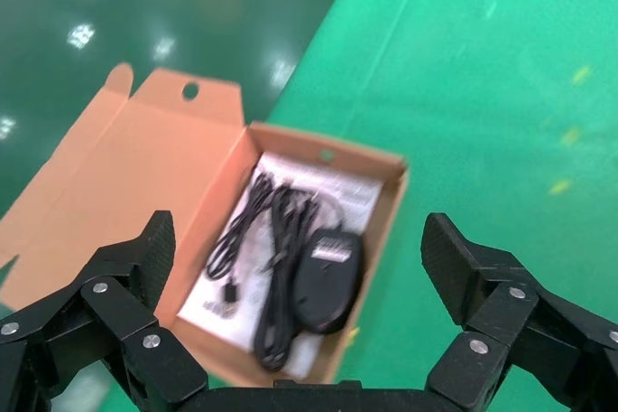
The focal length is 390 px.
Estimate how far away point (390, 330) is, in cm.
35.2
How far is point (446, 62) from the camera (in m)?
0.482
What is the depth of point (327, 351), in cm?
34.5
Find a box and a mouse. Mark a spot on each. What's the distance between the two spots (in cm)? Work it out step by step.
Box: at (388, 173), depth ≈ 40.2 cm
Mouse: at (328, 276), depth ≈ 35.9 cm
Offset across the image ≈ 11.7 cm
Depth offset = 40.2 - 35.9 = 4.3 cm
Total distance = √(offset across the image² + depth offset²) = √(11.7² + 4.3²) = 12.5 cm
